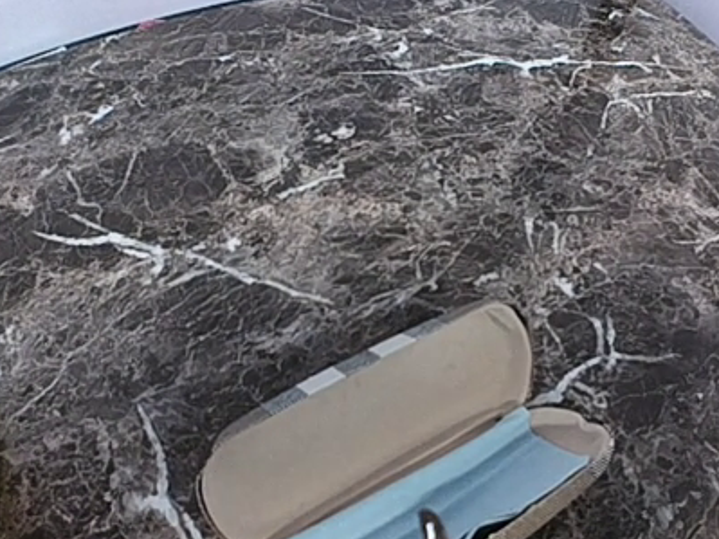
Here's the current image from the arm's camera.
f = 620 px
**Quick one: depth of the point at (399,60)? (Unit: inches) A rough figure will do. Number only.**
17

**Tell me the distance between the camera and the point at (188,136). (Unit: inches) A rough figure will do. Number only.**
14

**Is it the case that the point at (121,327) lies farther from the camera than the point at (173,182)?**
No

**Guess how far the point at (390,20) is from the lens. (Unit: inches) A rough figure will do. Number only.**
18

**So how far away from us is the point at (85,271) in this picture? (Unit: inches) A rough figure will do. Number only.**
12

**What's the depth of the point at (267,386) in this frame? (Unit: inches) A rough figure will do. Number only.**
11

